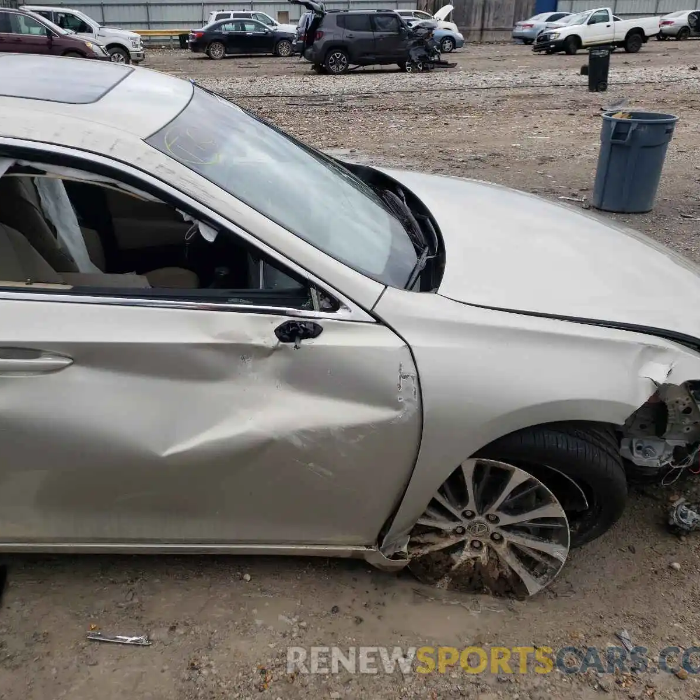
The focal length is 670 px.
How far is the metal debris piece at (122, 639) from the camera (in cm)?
227.9
